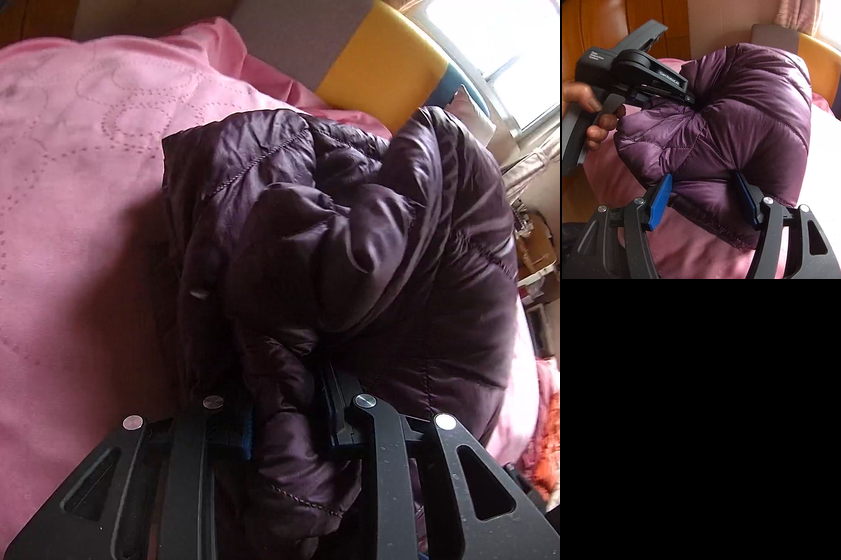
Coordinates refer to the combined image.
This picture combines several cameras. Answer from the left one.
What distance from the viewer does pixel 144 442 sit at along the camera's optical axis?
6.0 centimetres

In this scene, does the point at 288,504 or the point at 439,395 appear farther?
the point at 439,395

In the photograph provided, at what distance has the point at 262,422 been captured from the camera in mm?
79

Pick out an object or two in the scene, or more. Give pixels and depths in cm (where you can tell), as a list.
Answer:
- dark purple quilted puffer jacket (352, 258): 7.8 cm
- orange-pink quilt (554, 423)
- pink bedspread (51, 216)

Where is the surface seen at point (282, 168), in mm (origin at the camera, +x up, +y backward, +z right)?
(48, -109, 1)

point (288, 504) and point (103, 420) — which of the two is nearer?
point (288, 504)

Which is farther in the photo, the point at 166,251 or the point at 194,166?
the point at 166,251

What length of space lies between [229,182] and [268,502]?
0.115 metres

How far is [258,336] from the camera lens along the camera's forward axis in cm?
8.8

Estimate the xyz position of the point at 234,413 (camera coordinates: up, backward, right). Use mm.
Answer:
(-42, -76, -14)

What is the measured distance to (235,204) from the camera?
0.097m

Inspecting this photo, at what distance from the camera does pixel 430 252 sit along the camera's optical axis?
0.100 m

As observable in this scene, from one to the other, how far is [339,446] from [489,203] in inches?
5.16

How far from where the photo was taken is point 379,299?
0.298 feet

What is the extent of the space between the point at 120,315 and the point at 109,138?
0.138 metres

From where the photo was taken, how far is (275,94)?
69.4 centimetres

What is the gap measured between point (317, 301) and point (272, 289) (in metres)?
0.015

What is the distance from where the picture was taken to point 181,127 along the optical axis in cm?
18.4
